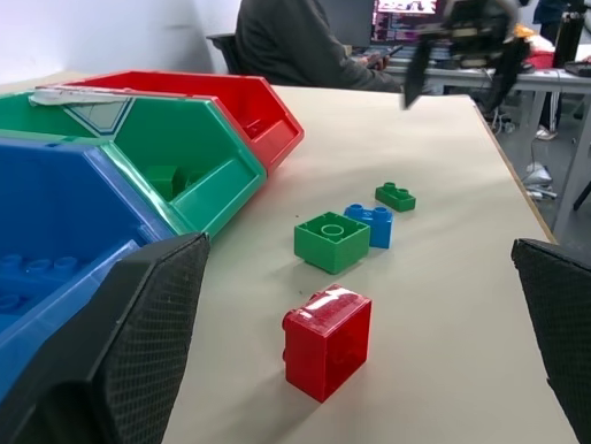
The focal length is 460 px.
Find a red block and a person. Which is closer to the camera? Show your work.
Red block: at (325, 342), depth ≈ 16.7 cm
Person: at (296, 24), depth ≈ 103.7 cm
Compare the depths: 16.7 < 103.7
Answer: red block
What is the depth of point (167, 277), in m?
0.077
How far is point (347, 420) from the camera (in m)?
0.170
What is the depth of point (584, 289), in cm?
7.6
